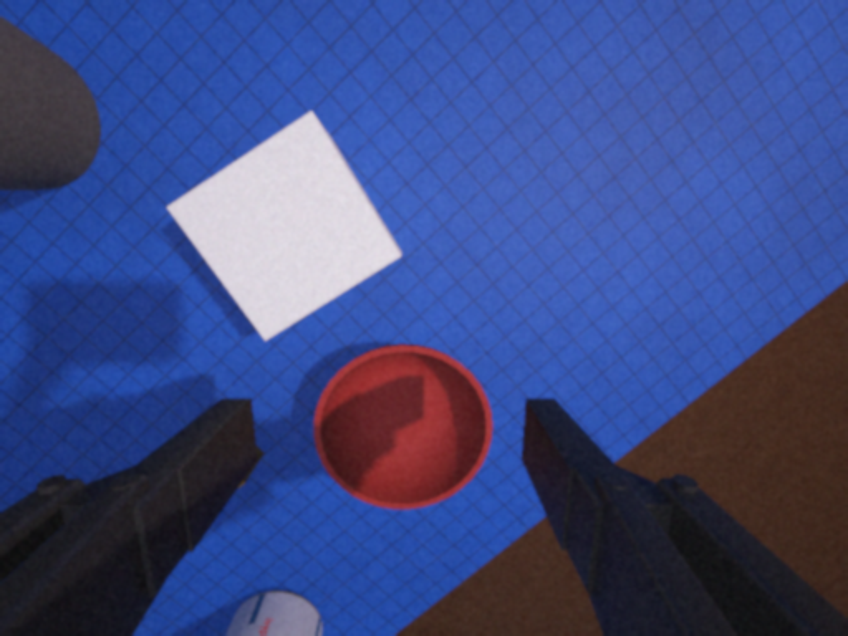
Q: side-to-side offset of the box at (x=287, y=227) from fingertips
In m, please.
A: 0.040 m to the left
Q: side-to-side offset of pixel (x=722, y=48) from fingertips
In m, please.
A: 0.153 m to the right
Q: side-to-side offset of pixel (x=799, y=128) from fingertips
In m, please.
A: 0.198 m to the right
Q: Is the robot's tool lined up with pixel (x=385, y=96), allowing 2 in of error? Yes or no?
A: No
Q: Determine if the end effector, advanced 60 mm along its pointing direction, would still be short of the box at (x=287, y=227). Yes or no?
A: No
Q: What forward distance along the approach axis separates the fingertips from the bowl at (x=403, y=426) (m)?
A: 0.069 m
